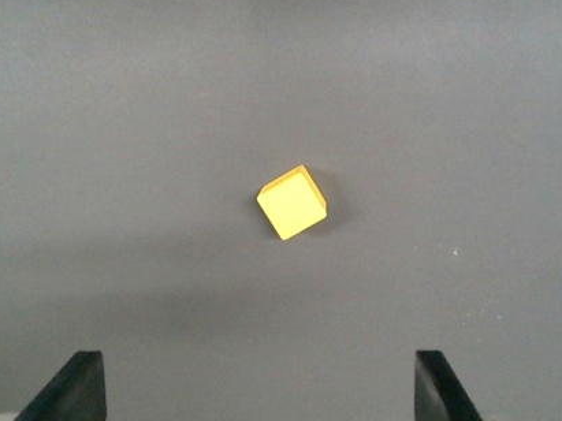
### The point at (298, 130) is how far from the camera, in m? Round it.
0.54

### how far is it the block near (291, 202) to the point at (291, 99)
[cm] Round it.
11

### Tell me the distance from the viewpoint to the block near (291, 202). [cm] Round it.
51

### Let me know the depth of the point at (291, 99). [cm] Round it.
53

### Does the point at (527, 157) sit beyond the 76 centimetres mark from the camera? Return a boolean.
False

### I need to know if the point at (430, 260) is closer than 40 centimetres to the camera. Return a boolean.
False

